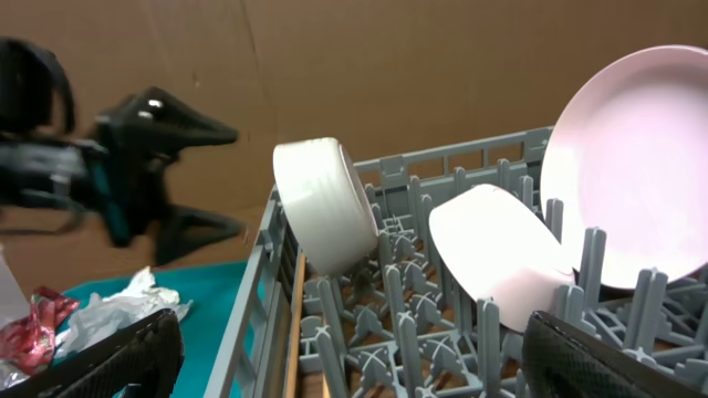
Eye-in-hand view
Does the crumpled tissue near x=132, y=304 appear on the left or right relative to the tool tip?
I'm going with left.

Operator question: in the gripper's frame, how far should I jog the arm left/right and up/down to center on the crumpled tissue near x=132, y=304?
Go 25.1 cm to the left and 20.9 cm down.

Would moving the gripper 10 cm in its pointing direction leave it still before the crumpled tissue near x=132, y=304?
yes

